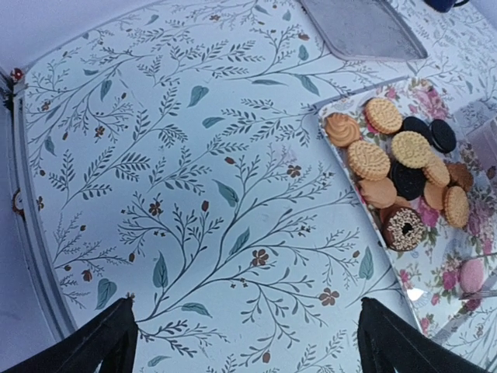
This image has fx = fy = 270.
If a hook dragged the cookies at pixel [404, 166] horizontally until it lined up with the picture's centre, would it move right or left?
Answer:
left
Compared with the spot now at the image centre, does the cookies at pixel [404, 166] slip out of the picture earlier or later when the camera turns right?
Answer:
later
